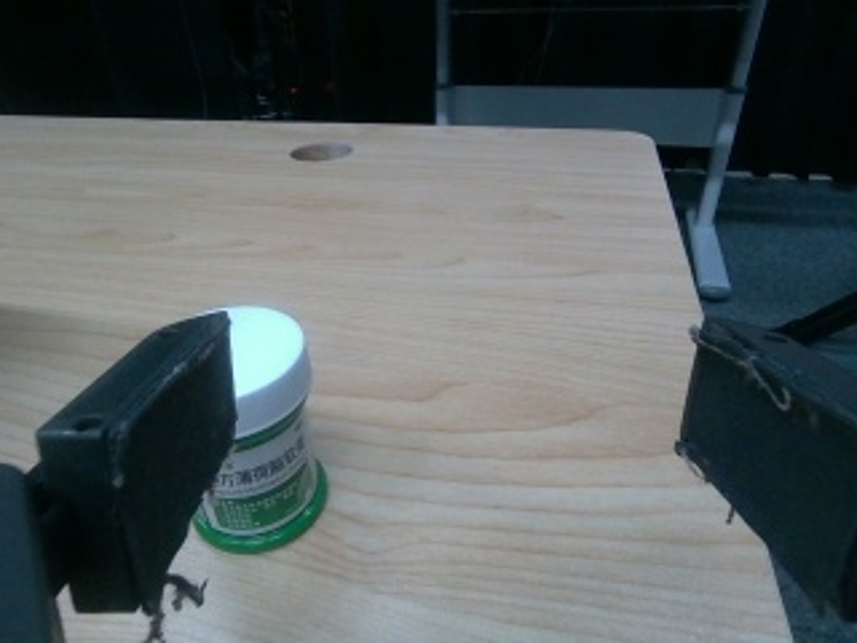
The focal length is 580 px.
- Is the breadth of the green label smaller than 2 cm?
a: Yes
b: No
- b
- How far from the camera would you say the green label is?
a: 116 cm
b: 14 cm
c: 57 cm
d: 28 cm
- b
